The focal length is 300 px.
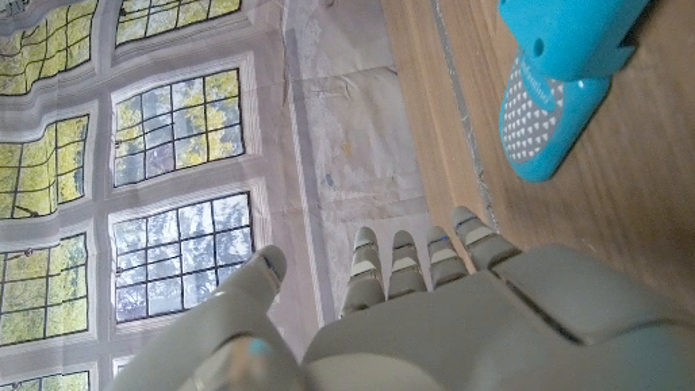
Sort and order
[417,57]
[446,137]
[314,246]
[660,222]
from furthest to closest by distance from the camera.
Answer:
[314,246], [417,57], [446,137], [660,222]

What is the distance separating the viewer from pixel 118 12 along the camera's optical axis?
68.2 centimetres

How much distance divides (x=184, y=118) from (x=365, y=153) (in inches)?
13.52

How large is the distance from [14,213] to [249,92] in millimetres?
538

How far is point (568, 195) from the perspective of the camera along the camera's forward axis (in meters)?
0.136

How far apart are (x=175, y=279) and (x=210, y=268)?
0.066 meters

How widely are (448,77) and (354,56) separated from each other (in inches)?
12.95

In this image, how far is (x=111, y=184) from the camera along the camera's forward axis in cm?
58.0

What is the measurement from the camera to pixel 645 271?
3.99 inches

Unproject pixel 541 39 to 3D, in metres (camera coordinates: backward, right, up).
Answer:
(-0.101, 0.064, 0.047)

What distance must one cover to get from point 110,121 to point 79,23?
0.831 feet

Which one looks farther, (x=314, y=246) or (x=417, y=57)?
(x=314, y=246)

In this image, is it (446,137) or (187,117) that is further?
(187,117)

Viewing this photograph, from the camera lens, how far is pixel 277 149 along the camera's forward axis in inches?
21.17

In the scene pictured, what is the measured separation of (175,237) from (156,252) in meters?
0.042

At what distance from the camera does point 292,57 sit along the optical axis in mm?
578

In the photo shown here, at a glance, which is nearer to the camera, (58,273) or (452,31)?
(452,31)

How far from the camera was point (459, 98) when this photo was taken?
0.854 ft

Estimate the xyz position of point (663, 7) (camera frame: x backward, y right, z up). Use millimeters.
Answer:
(-85, 88, 48)

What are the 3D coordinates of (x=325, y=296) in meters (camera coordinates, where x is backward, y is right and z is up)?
(-0.471, -0.035, -0.150)

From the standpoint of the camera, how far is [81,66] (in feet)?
2.189

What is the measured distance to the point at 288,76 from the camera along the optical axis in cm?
57.0

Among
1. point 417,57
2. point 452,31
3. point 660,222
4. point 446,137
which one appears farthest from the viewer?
point 417,57
